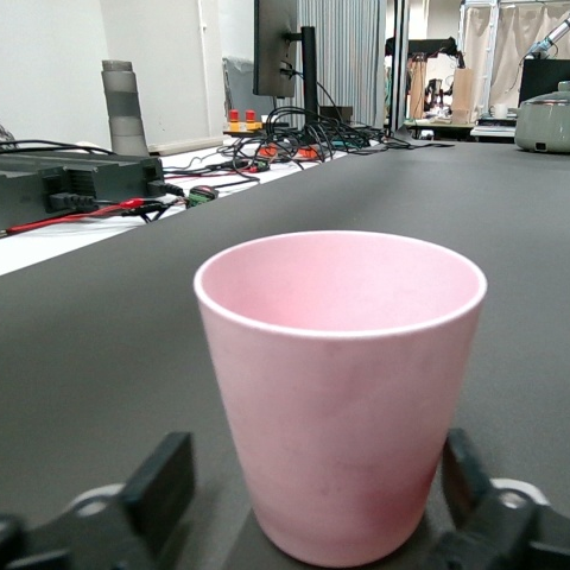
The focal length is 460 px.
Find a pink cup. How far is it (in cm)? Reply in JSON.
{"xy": [336, 424], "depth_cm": 10.1}
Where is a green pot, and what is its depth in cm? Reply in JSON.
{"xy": [561, 121], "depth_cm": 126.4}
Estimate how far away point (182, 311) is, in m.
0.29
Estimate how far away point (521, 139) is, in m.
1.37
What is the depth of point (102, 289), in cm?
32.3
